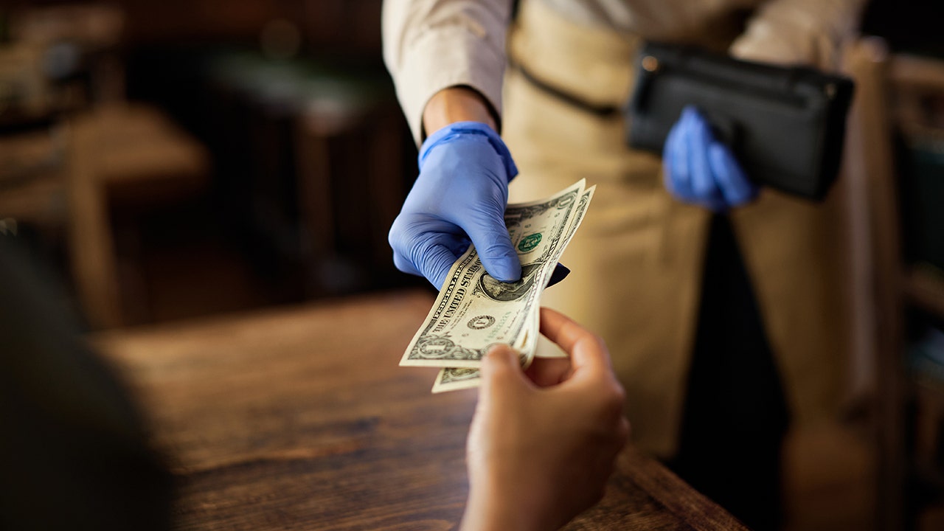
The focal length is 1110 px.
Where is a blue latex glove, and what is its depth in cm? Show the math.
Location: (457, 205)
Edge pixels: (438, 286), (478, 122)
Apparent span = √((478 - 438)² + (286 - 122)²) = 169 px
Real span ≈ 11.0 cm
Depth = focal length × real span / apparent span = 1110 × 11.0 / 169 = 72.2 cm
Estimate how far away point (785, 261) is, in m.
1.143
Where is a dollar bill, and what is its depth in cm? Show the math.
Location: (529, 345)
Edge pixels: (453, 390), (595, 188)
Apparent span = √((595 - 453)² + (390 - 188)²) = 247 px
Real span ≈ 14.3 cm
Depth = focal length × real span / apparent span = 1110 × 14.3 / 247 = 64.3 cm
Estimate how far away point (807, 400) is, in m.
1.203
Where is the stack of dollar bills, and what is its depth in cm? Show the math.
Location: (493, 299)
Edge pixels: (432, 391), (585, 184)
Apparent span = √((585 - 432)² + (391 - 184)²) = 257 px
Real span ≈ 16.1 cm
Depth = focal length × real span / apparent span = 1110 × 16.1 / 257 = 69.5 cm
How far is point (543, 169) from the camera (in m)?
1.057
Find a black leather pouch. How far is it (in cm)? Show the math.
Location: (745, 113)
Edge pixels: (636, 78), (842, 143)
Apparent span = √((842 - 636)² + (143 - 78)²) = 216 px
Real span ≈ 17.7 cm
Depth = focal length × real span / apparent span = 1110 × 17.7 / 216 = 91.0 cm
